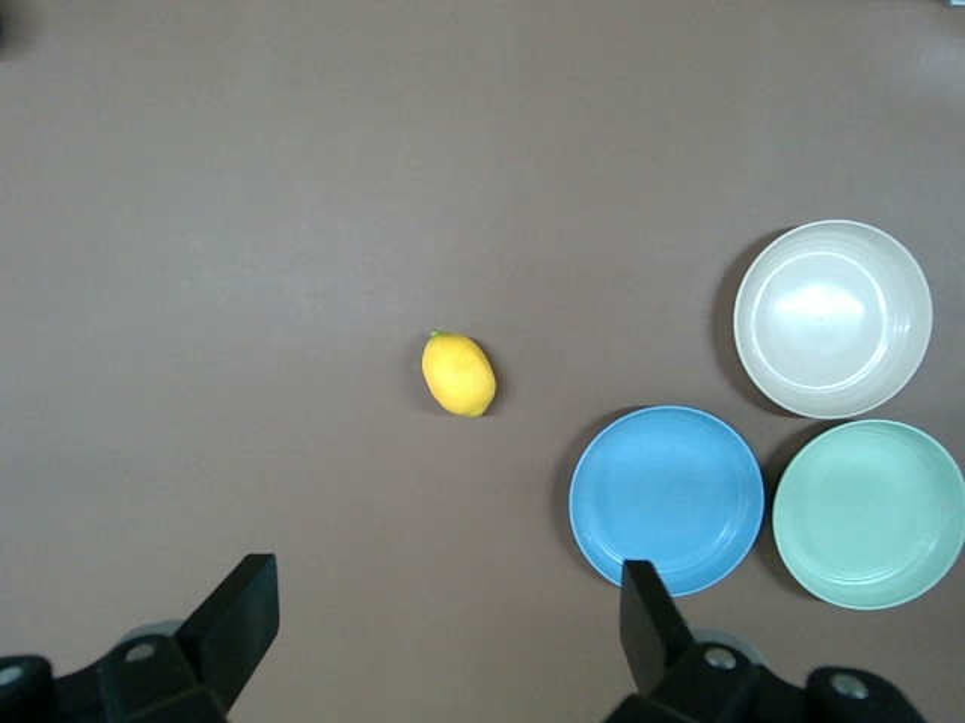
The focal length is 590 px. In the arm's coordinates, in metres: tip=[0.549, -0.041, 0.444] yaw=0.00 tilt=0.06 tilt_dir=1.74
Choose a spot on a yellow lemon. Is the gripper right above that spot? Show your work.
Yellow lemon: pixel (457, 369)
Going straight down, the gripper lands at: (483, 415)
Error right in the picture ≈ -0.022 m
Error up in the picture ≈ 0.051 m
Picture right, in the arm's axes = (cos(yaw), sin(yaw)) = (cos(0.00), sin(0.00)) = (1.000, 0.000)
Picture up, in the arm's axes = (-sin(yaw), cos(yaw)) = (0.000, 1.000)
Move = error right · picture right + error up · picture up = -0.022 · (1.000, 0.000) + 0.051 · (0.000, 1.000) = (-0.022, 0.051) m
New position = tip + move = (0.549, -0.041) + (-0.022, 0.051) = (0.527, 0.010) m
Distance to move = √((-0.022)² + 0.051²) = 0.056 m
Lined up (within 0.02 m)? 0.056 ≥ 0.02, so no
